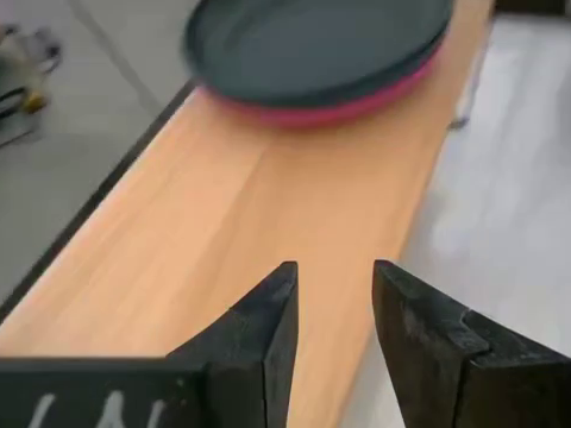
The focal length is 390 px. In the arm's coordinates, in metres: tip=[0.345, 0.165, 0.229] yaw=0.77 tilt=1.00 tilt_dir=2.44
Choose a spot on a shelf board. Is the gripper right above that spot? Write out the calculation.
Shelf board: pixel (226, 203)
Where the gripper would land: (352, 368)
Gap right in the picture ≈ -0.071 m
Gap up in the picture ≈ 0.101 m
Picture right, in the arm's axes = (cos(yaw), sin(yaw)) = (cos(0.77), sin(0.77)) = (0.718, 0.696)
Picture up, in the arm's axes = (-sin(yaw), cos(yaw)) = (-0.696, 0.718)
Move = gap right · picture right + gap up · picture up = -0.071 · (0.718, 0.696) + 0.101 · (-0.696, 0.718) = (-0.121, 0.023) m
Target = tip + move = (0.345, 0.165) + (-0.121, 0.023) = (0.224, 0.188) m
Length of the move = √((-0.121)² + 0.023²) = 0.123 m
Lined up (within 0.02 m)? 0.123 ≥ 0.02, so no
